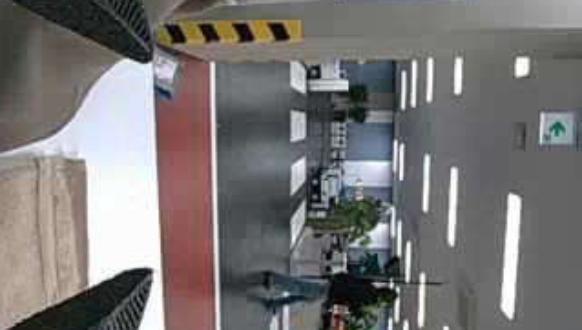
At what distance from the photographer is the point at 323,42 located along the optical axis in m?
2.151

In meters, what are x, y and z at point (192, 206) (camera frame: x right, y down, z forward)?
(-0.676, 0.290, 2.775)

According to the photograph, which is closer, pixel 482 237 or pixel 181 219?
pixel 181 219

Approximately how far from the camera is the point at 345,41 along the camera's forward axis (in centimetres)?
211.7

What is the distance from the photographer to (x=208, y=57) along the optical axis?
2.664 meters

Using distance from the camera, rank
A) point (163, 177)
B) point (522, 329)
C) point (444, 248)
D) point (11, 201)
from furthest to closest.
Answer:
point (444, 248), point (522, 329), point (163, 177), point (11, 201)

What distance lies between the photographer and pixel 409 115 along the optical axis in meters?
8.561

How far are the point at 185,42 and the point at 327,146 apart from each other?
774.5 centimetres

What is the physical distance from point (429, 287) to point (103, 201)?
809.7 centimetres

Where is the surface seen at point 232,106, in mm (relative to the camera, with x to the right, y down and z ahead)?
(-520, -528, 3607)

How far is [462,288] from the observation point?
215.65 inches

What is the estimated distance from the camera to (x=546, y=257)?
10.322 feet

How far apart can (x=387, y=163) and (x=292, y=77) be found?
3.890 m

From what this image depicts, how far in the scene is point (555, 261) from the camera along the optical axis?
9.821ft

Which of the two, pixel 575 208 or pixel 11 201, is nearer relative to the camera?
pixel 11 201

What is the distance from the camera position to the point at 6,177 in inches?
12.75

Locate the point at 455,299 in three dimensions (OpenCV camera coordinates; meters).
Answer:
(2.500, 2.054, 5.856)

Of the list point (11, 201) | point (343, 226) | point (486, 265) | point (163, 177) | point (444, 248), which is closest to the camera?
point (11, 201)

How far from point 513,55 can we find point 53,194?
2.749 metres

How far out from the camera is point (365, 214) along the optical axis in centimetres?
888.3

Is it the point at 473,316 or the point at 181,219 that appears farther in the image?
the point at 473,316

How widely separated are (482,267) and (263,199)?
2824 millimetres

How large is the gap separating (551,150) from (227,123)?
271.6 cm
